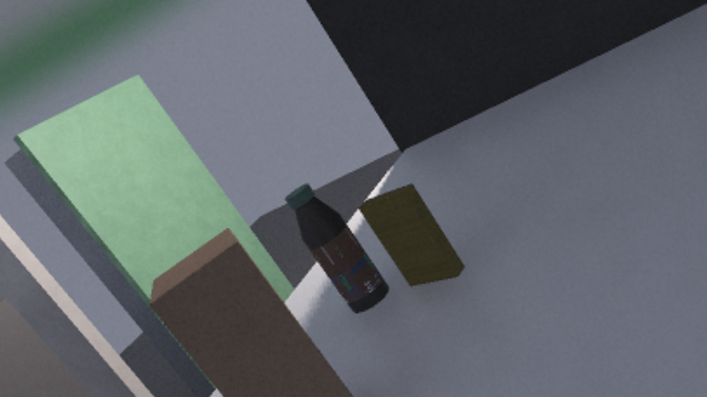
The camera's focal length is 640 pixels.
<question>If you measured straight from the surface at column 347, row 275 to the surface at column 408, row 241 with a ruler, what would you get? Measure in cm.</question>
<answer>8.2 cm.</answer>
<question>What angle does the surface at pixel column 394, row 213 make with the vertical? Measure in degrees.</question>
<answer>0 deg.</answer>
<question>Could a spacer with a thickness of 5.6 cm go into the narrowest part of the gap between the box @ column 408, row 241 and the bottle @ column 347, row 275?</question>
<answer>No.</answer>
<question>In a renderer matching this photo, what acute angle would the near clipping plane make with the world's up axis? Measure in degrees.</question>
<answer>13 deg.</answer>
